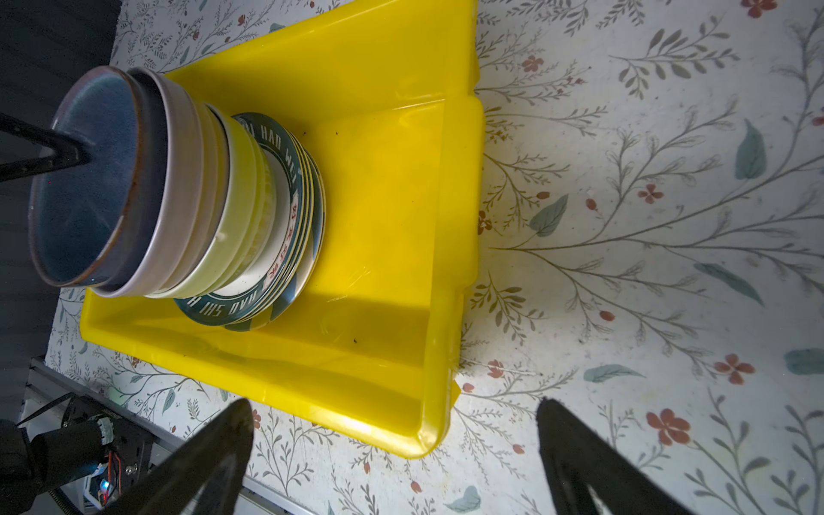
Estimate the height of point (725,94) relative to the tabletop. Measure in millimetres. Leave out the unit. 0
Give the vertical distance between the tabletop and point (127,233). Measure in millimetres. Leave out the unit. 146
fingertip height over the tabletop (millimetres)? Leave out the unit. 140
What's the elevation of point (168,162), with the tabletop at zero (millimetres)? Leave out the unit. 141
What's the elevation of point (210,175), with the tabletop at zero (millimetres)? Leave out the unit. 116
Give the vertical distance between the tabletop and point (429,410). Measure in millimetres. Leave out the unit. 95
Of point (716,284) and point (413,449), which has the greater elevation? point (413,449)
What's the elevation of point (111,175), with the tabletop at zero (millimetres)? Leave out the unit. 131
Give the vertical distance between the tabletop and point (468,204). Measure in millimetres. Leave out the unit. 97
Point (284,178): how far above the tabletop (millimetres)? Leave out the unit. 37
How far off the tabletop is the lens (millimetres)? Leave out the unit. 231
